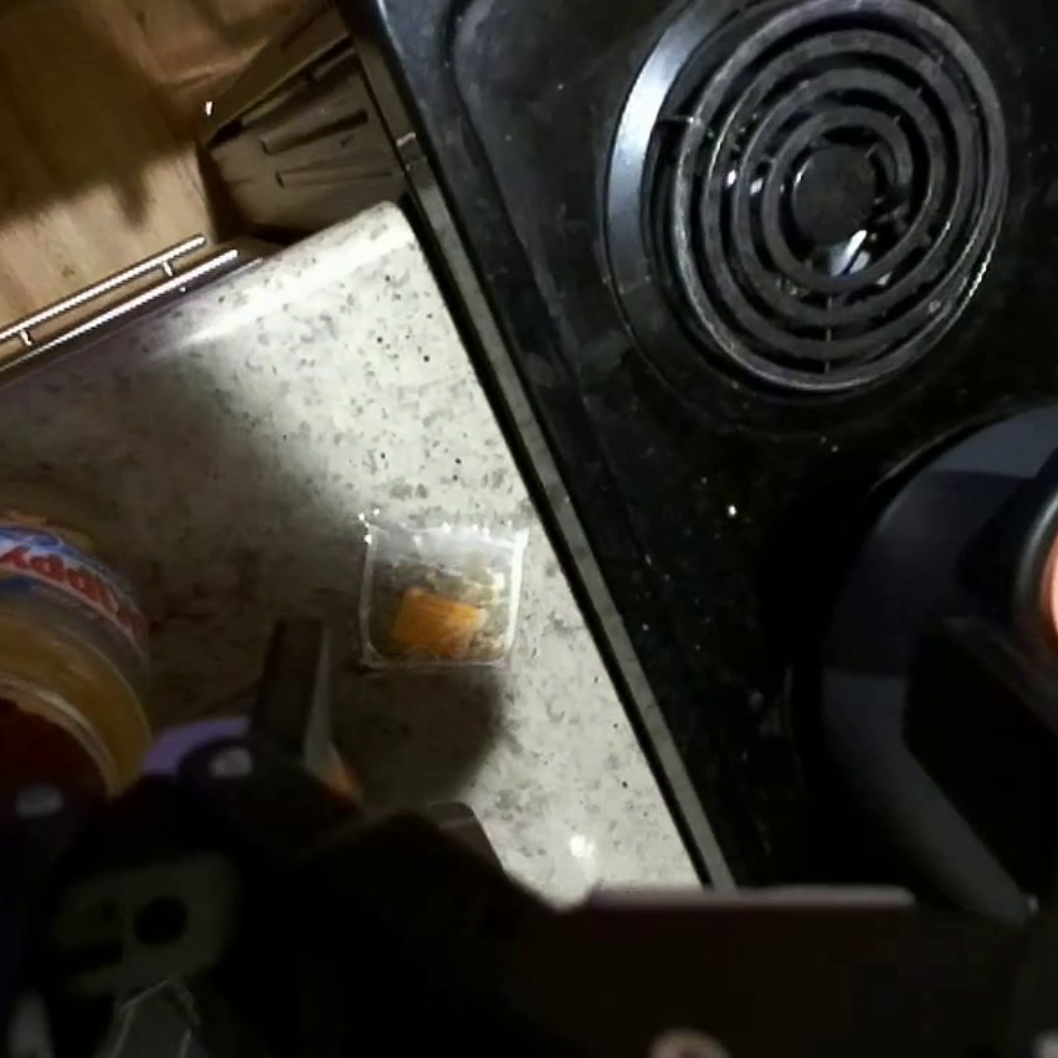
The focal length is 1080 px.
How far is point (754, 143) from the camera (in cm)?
39.7
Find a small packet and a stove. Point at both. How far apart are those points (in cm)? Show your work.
Small packet: pixel (440, 592), depth ≈ 47.4 cm
Stove: pixel (825, 225), depth ≈ 42.0 cm
Difference in the image plane ≈ 20.8 cm
Depth difference = 47.4 − 42.0 = 5.4 cm
Straight-line distance = √(difference in the image plane² + depth difference²) = √(20.8² + 5.4²) = 21.5 cm
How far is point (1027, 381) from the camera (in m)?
0.470
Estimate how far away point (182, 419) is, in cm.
42.6
